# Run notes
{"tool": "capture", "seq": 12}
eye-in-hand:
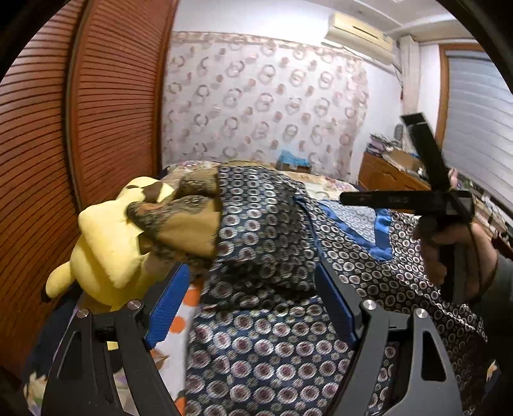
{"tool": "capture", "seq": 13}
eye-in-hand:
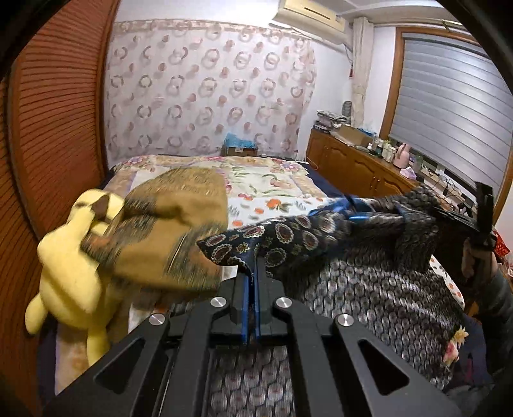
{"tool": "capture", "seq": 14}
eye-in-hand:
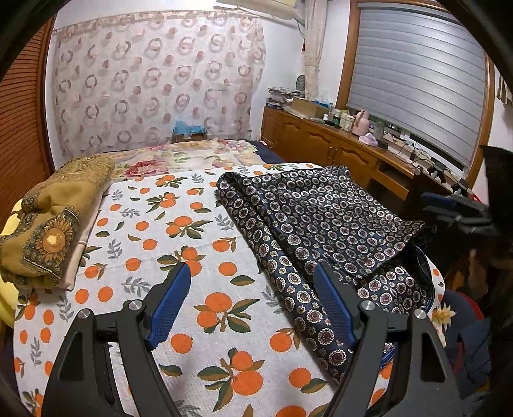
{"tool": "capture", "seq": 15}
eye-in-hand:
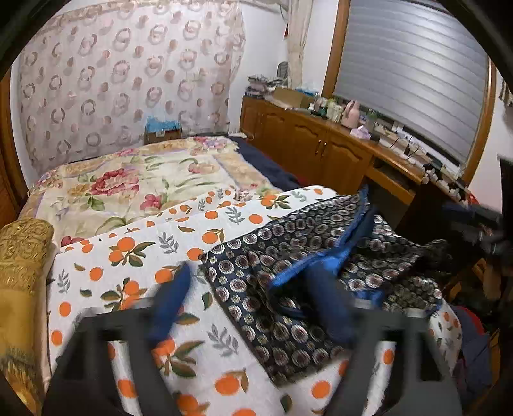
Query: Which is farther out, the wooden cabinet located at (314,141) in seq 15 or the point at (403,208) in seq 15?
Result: The wooden cabinet located at (314,141) in seq 15, by depth.
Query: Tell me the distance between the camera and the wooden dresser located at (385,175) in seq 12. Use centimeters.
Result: The camera is 160.6 cm from the wooden dresser located at (385,175) in seq 12.
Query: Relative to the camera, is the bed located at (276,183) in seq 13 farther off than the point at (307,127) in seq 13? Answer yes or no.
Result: No
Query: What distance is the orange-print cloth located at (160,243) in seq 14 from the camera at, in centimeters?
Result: Roughly 22.9 cm from the viewpoint.
